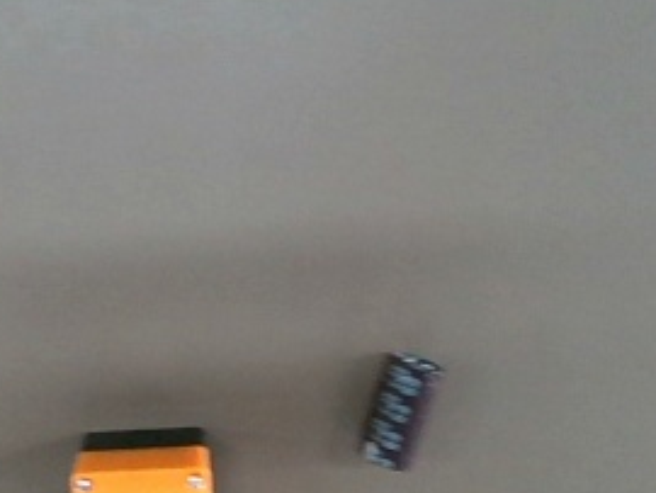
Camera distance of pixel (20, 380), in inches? 20.6 inches
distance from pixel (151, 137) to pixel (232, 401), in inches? 6.3 inches
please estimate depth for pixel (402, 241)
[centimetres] 54.6 centimetres
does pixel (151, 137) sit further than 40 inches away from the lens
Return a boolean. false
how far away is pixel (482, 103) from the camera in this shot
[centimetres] 54.0 centimetres
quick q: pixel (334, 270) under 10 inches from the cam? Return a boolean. false
